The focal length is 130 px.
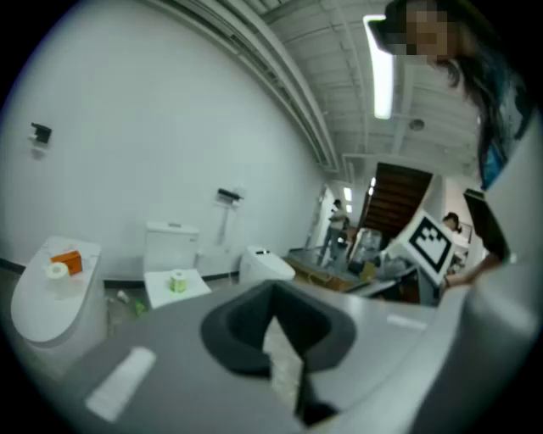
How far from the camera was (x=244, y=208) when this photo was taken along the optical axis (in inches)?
62.83

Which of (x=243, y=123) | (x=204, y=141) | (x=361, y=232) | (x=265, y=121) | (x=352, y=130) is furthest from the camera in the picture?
(x=361, y=232)

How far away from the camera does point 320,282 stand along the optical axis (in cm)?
205.0

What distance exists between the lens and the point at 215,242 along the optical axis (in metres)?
1.373

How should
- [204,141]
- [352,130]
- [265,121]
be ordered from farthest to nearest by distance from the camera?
[352,130]
[265,121]
[204,141]

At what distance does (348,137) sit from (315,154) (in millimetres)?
866

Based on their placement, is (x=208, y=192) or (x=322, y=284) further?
(x=322, y=284)

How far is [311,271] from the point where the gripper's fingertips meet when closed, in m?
2.441

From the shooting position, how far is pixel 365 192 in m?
3.782

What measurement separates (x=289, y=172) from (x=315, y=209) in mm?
1757

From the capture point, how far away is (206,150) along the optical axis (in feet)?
3.444

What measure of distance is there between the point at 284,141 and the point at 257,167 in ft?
2.412

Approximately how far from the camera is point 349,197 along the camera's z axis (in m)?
4.453

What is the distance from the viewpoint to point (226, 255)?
5.025 feet

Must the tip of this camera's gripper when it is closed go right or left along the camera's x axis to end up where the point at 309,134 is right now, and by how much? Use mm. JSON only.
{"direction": "right", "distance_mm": 654}

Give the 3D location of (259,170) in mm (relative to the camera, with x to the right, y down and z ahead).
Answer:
(-184, -612, 1628)

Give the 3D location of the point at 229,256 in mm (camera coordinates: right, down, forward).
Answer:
(-569, 518, 1580)

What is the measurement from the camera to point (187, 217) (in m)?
1.077

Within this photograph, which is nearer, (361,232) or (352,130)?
(352,130)

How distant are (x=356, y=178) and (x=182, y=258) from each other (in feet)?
13.755

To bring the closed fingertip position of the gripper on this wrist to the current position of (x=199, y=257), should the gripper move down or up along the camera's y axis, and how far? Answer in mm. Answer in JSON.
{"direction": "down", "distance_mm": 366}

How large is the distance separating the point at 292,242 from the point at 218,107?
8.957 feet

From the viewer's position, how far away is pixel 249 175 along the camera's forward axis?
1.526 m

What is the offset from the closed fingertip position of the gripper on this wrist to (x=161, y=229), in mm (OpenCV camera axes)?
(-694, 23, 528)

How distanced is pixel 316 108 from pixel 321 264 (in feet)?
9.876

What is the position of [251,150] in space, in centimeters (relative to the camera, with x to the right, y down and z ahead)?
(-26.4, -81.4, 144.7)

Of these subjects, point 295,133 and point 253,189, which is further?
point 295,133
